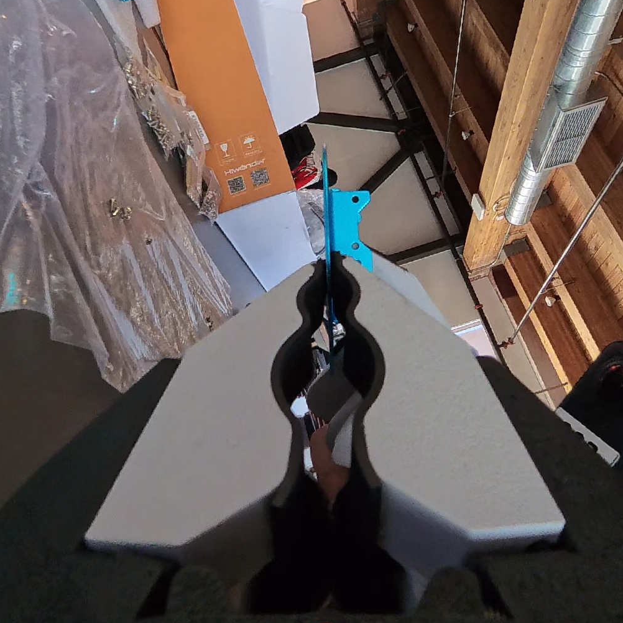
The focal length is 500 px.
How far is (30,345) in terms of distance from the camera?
150 millimetres

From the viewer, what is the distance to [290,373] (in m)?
0.098

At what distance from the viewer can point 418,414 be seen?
82 mm

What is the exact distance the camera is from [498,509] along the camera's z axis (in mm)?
67

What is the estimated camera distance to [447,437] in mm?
78

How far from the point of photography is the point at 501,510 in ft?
0.219

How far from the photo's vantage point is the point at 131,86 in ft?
1.155
